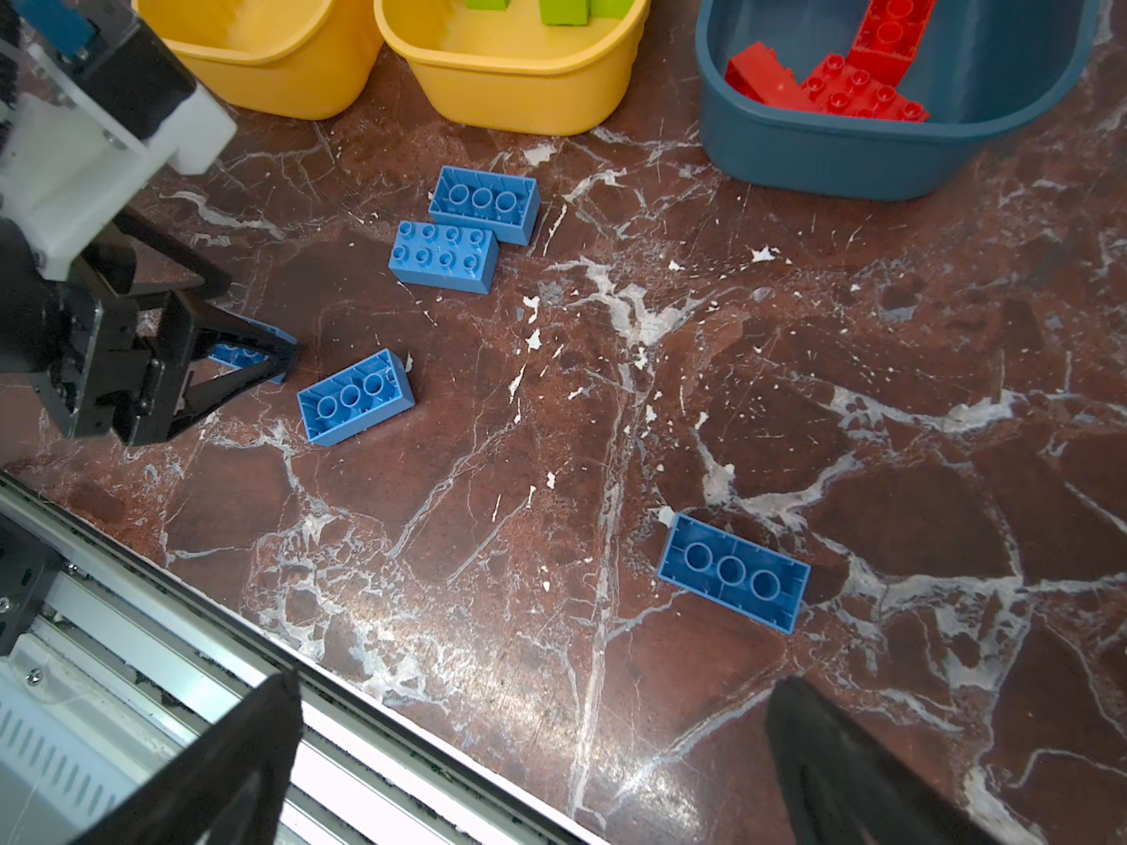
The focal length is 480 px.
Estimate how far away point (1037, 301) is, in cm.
24.8
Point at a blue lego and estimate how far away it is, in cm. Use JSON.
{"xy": [491, 201], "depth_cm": 29.6}
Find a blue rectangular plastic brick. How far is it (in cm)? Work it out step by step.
Location: (744, 576)
Endpoints: (721, 604), (747, 542)
Apparent span = √((747 − 721)² + (604 − 542)²) = 67 px
Real span ≈ 3.2 cm
Distance = focal length × real span ÷ apparent span = 480 × 3.2 ÷ 67 = 22.9 cm
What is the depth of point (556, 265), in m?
0.304
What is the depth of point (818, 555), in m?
0.246
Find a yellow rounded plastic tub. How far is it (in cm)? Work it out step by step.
Location: (505, 72)
Endpoints: (411, 67), (631, 67)
Apparent span = 631 − 411 = 220 px
Real span ≈ 13.2 cm
Distance = focal length × real span ÷ apparent span = 480 × 13.2 ÷ 220 = 28.8 cm
